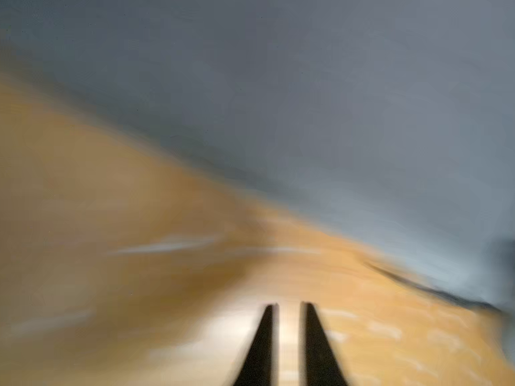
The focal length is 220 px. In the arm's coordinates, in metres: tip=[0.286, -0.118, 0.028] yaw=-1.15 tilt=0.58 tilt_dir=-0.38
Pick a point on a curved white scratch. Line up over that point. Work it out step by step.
Curved white scratch: at (388, 331)
Where the gripper would land: (261, 286)
Offset right in the picture ~ 0.093 m
Offset up in the picture ~ -0.050 m
Picture right, in the arm's axes = (cos(yaw), sin(yaw)) = (cos(-1.15), sin(-1.15)) = (0.408, -0.913)
Picture up, in the arm's axes = (-sin(yaw), cos(yaw)) = (0.913, 0.408)
Move = offset right * picture right + offset up * picture up = 0.093 * (0.408, -0.913) + (-0.050) * (0.913, 0.408) = (-0.008, -0.105) m
Target = tip + move = (0.286, -0.118) + (-0.008, -0.105) = (0.278, -0.223) m
Length of the move = sqrt((-0.008)**2 + (-0.105)**2) = 0.105 m
Lined up to begin with (within 0.02 m)? 0.105 >= 0.02, so no
